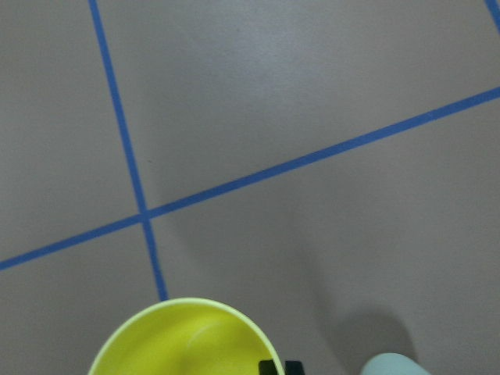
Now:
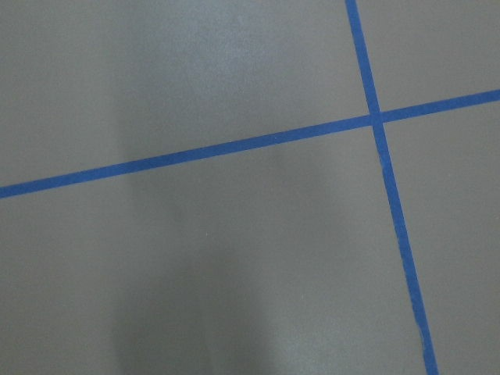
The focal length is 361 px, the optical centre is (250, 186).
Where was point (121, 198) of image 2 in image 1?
[302, 188]
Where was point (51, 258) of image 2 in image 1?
[251, 248]
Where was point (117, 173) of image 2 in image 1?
[294, 167]
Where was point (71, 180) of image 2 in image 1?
[256, 179]
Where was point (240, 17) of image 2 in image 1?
[379, 14]
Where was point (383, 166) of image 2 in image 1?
out of view
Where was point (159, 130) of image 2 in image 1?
[325, 124]
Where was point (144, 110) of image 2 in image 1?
[308, 110]
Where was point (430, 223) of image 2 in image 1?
out of view
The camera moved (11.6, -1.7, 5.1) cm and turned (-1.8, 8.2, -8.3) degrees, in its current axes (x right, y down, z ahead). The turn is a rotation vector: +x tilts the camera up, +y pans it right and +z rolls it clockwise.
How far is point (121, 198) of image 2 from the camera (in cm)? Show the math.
Match in image 1: (302, 188)
Lens distortion: small
With the camera's turn undone = (302, 188) rotated by (1.8, -8.2, 8.3) degrees = (250, 180)
Parallax in x = 250 - 121 = 129 px
Pixels from centre = 250 - 250 = 0 px
Depth = (focal length * move right - pixels from centre * move ahead) / parallax = (361 * 11.6 - 0 * 5.1) / 129 = (4187.6 - 0) / 129 = 4187.6 / 129 = 32.5 cm
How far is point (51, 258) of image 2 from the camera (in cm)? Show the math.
Match in image 1: (251, 248)
Lens distortion: small
With the camera's turn undone = (251, 248) rotated by (1.8, -8.2, 8.3) degrees = (191, 233)
Parallax in x = 191 - 51 = 140 px
Pixels from centre = 191 - 250 = -59 px
Depth = (focal length * move right - pixels from centre * move ahead) / parallax = (361 * 11.6 - (-59) * 5.1) / 140 = (4187.6 - (-300.9)) / 140 = 4488.5 / 140 = 32.1 cm
